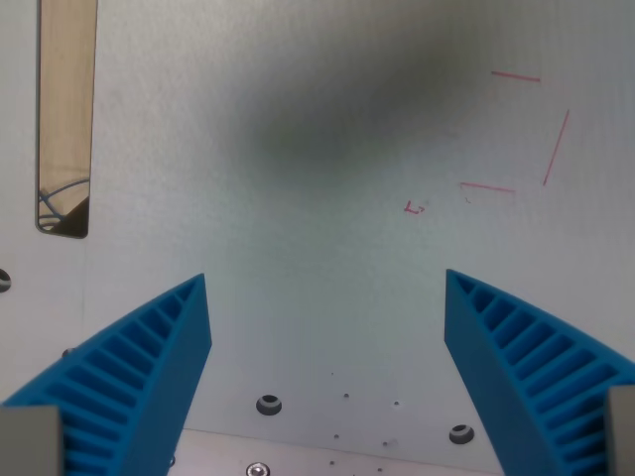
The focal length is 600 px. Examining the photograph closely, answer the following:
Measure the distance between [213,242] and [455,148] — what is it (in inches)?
6.28

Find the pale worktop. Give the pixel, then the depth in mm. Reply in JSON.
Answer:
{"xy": [317, 228], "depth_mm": 378}

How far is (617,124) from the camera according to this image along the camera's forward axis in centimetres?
35.1

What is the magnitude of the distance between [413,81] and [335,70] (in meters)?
0.044

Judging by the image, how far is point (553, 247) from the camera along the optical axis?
0.384 m

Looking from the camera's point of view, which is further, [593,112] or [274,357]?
[274,357]

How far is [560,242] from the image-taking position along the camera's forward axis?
382mm

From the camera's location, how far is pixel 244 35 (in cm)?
33.0

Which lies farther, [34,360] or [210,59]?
[34,360]

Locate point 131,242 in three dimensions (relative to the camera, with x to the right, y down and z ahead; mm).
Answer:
(-118, -6, 382)

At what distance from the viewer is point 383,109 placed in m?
0.347

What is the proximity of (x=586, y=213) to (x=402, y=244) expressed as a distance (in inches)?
4.48

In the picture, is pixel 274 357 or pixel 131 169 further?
pixel 274 357

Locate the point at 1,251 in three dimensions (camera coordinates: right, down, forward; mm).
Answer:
(-201, 0, 385)

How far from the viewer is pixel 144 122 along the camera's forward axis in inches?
13.77

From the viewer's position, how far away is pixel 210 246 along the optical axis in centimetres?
38.3

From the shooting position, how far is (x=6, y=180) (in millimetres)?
366

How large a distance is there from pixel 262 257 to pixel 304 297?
40mm
